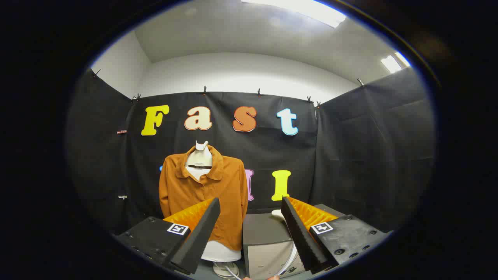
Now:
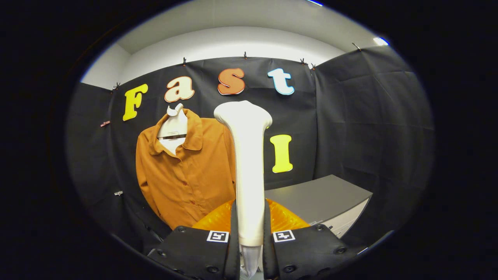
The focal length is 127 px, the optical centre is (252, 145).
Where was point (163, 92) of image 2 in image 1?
[183, 118]
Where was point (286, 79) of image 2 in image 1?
[292, 120]
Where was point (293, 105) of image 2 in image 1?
[295, 144]
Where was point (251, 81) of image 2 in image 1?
[262, 120]
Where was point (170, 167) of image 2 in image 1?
[192, 188]
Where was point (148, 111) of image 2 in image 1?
[167, 132]
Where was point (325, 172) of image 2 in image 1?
[317, 202]
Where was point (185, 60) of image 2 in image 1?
[205, 89]
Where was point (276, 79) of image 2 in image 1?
[283, 120]
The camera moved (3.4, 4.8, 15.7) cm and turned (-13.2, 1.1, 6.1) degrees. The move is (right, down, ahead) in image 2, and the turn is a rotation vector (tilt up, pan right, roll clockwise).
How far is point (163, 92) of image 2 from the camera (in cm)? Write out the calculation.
In image 1: (183, 118)
Lens distortion: too large to triangulate
Estimated depth ~ 69.5 cm
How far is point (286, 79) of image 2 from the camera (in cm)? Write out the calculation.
In image 1: (292, 120)
Lens distortion: too large to triangulate
Estimated depth ~ 83.8 cm
